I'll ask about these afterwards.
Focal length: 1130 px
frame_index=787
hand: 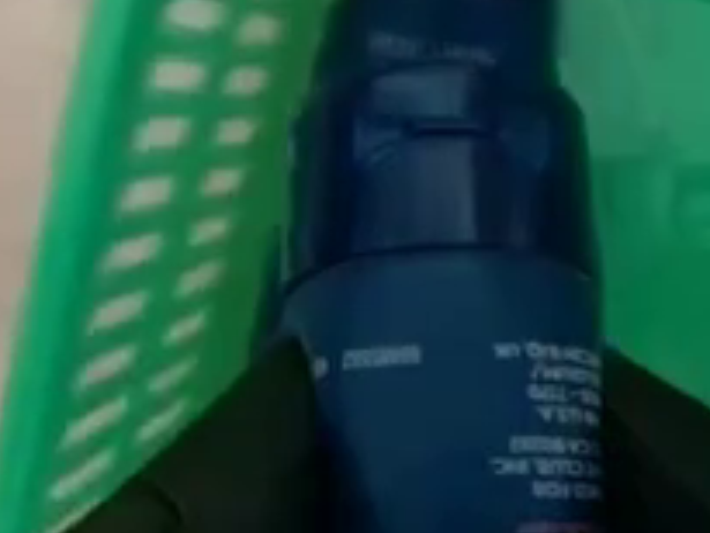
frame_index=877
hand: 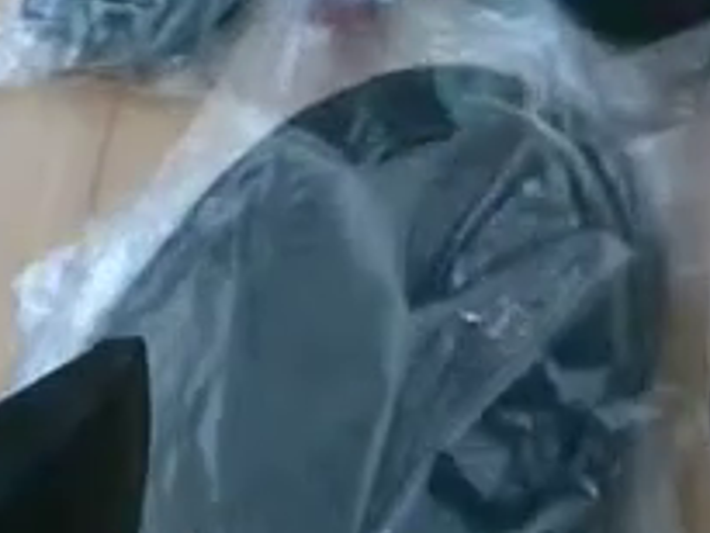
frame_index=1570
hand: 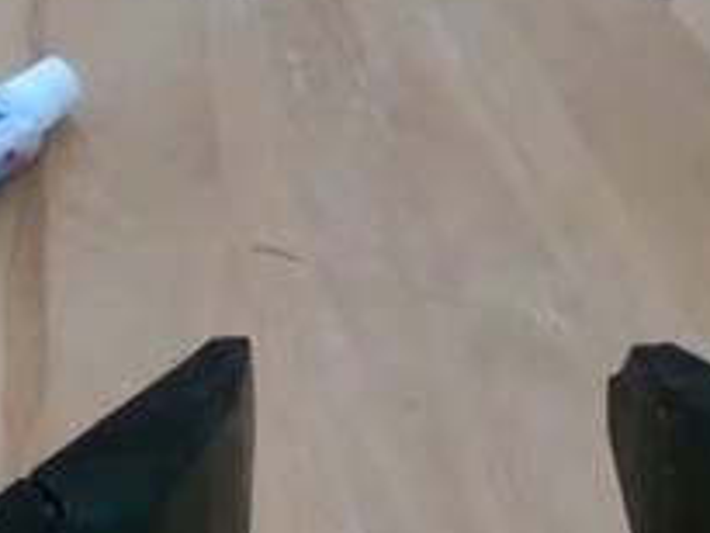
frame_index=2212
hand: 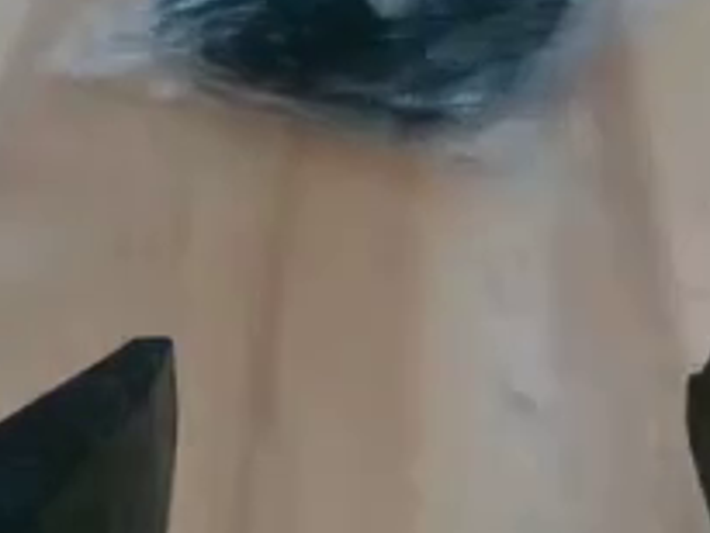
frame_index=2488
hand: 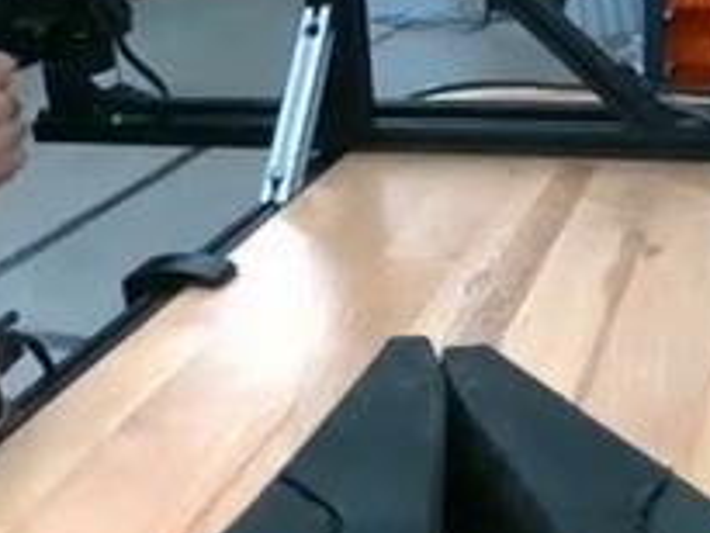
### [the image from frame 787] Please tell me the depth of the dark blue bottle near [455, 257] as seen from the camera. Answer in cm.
9.1

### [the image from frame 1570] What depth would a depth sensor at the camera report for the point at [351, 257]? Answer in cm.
26.6

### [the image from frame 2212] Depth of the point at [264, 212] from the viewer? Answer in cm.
21.5

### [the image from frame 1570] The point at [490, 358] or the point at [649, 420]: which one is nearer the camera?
point at [649, 420]

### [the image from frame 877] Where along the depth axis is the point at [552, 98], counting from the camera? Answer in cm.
14.1

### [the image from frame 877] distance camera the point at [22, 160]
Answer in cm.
25.3

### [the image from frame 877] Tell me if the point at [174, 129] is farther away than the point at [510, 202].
yes

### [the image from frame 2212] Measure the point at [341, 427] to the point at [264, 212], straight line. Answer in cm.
5.0

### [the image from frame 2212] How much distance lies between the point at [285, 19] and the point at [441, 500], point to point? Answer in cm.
11.1

